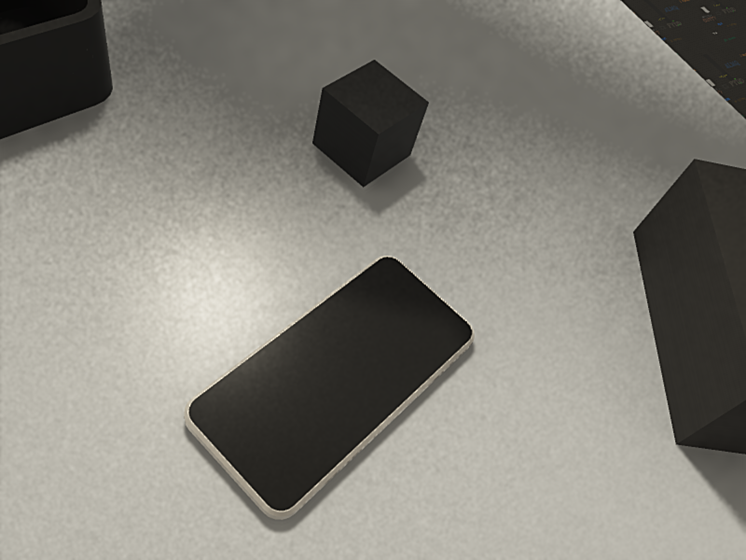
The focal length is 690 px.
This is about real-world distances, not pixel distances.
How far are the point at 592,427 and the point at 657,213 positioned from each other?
145 millimetres

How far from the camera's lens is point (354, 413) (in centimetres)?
33.1

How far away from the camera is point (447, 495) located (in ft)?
1.07

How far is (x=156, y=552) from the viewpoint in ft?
0.94

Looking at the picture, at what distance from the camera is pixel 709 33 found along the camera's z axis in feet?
6.72

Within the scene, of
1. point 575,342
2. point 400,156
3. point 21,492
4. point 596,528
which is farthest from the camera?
point 400,156

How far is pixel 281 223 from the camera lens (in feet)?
1.30

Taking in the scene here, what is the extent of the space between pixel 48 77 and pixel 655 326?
0.37 m

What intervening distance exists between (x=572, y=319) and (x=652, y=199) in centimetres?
13.0

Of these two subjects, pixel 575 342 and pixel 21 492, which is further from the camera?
pixel 575 342

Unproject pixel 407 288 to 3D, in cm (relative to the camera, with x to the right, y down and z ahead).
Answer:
(1.9, 0.5, 37.8)

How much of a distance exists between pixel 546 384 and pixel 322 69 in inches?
10.27

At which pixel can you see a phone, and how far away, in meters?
[327, 385], 0.337 meters

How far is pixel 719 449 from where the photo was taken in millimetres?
370

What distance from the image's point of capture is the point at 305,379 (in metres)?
0.34

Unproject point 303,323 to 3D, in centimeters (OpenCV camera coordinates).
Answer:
(-3.6, 2.2, 35.3)

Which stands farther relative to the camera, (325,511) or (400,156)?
(400,156)

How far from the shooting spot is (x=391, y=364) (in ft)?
1.15
